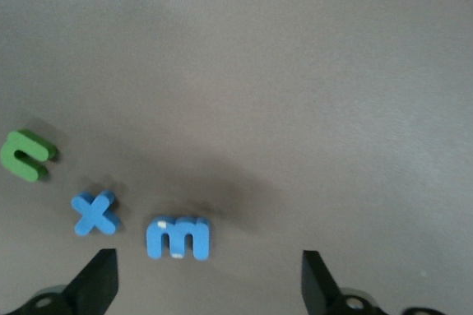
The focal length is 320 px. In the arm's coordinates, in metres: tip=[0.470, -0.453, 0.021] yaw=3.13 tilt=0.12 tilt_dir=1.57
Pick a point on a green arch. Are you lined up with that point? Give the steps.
Green arch: pixel (25, 154)
Spot straight below the gripper: (211, 247)
Error right in the image ~ -0.107 m
Error up in the image ~ 0.056 m
Image right, in the arm's axes = (cos(yaw), sin(yaw)) = (cos(3.13), sin(3.13)) = (-1.000, 0.012)
Image up, in the arm's axes = (-sin(yaw), cos(yaw)) = (-0.012, -1.000)
Move = error right * image right + error up * image up = -0.107 * (-1.000, 0.012) + 0.056 * (-0.012, -1.000) = (0.106, -0.057) m
Target = tip + move = (0.470, -0.453) + (0.106, -0.057) = (0.576, -0.510) m
Distance to move = sqrt(0.106**2 + (-0.057)**2) = 0.120 m
Lined up (within 0.02 m)? 0.120 >= 0.02, so no
